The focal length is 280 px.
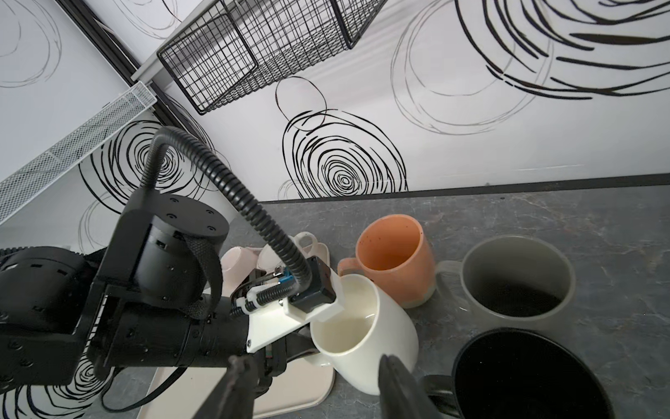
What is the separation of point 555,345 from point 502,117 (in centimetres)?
31.6

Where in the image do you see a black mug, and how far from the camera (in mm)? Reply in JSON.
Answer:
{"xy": [530, 394], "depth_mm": 268}

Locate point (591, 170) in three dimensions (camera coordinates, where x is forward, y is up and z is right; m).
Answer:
(0.419, 0.051, 0.358)

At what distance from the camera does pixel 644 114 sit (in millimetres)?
356

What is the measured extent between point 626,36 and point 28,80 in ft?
3.224

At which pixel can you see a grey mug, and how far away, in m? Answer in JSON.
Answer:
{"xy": [516, 282], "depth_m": 0.298}

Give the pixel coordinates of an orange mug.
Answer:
[394,257]

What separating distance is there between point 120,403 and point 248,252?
0.389 metres

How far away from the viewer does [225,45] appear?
0.482 meters

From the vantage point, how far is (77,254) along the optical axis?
0.650 feet

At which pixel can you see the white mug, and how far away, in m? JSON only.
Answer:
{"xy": [370, 338], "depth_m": 0.233}

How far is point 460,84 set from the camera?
422mm

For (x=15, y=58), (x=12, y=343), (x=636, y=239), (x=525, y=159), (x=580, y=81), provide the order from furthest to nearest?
(x=15, y=58) → (x=525, y=159) → (x=580, y=81) → (x=636, y=239) → (x=12, y=343)

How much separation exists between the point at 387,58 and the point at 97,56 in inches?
27.39

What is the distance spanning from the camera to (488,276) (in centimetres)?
29.4

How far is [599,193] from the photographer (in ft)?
1.261

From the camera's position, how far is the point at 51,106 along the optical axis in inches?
22.33

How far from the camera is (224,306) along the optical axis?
23.5cm

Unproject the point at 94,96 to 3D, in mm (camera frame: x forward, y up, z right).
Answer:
(628, 254, -579)

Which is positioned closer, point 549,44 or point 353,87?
point 549,44
